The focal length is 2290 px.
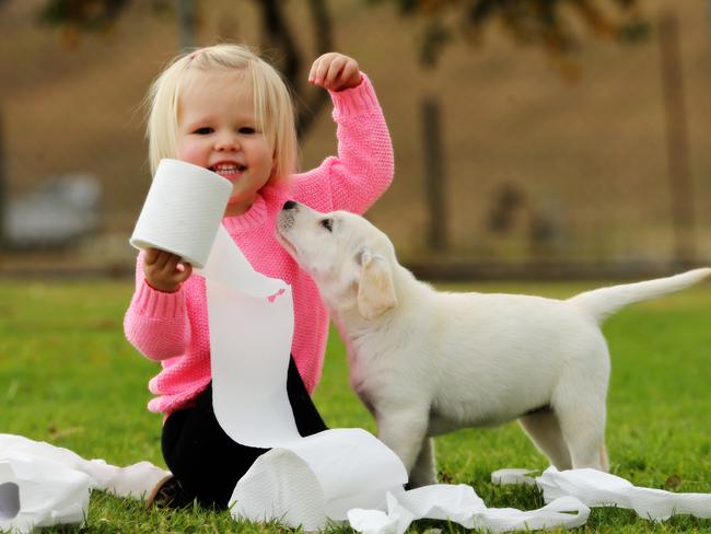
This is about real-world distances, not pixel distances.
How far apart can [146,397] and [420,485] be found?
388 cm

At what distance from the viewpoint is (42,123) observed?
52844mm

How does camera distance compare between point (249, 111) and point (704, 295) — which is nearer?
point (249, 111)

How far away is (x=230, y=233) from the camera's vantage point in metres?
6.70

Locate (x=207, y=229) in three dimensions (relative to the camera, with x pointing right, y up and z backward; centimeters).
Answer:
(-35, 9, -546)

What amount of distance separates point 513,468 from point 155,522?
73.5 inches

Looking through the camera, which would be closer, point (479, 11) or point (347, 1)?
point (479, 11)

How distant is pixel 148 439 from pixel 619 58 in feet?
182

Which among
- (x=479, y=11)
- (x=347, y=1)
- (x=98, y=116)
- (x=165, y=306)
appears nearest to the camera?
(x=165, y=306)

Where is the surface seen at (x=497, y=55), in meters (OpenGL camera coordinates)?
(3.92, 5.86, -63.34)

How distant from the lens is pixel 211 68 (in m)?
6.60

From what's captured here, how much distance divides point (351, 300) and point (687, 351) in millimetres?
7255

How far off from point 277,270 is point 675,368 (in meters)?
5.71

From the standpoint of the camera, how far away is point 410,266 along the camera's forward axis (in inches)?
993

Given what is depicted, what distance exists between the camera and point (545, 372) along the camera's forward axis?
6.28m

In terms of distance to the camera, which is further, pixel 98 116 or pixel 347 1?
pixel 347 1

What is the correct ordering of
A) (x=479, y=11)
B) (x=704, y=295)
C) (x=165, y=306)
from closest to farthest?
1. (x=165, y=306)
2. (x=704, y=295)
3. (x=479, y=11)

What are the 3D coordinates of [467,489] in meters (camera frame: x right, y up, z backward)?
(0.28, -0.55, -5.64)

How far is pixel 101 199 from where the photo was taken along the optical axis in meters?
31.5

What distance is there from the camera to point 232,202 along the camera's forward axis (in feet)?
22.1

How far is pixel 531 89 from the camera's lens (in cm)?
5991

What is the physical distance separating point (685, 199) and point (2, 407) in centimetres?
1901

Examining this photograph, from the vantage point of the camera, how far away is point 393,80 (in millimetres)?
53844
